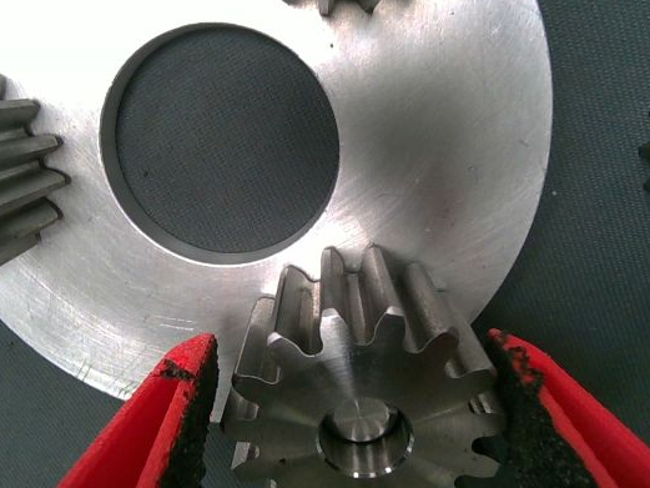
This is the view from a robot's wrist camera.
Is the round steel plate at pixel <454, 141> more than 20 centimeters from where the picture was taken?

no

